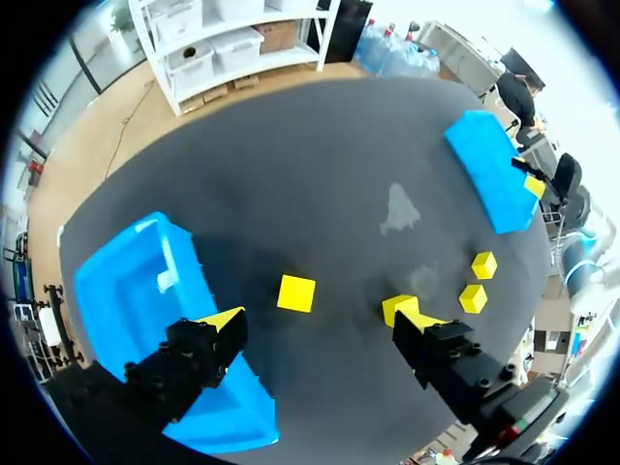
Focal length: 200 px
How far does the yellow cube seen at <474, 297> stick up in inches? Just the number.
1.3
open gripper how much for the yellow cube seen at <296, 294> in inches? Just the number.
1.1
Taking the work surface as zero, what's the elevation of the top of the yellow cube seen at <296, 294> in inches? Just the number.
1.1
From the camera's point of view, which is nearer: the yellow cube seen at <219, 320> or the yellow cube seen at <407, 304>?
yellow cube seen at <219, 320>
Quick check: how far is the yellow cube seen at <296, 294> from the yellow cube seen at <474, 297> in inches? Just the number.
9.4
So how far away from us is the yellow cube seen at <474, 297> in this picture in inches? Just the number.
8.4
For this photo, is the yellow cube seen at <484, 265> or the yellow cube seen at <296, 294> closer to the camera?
yellow cube seen at <296, 294>
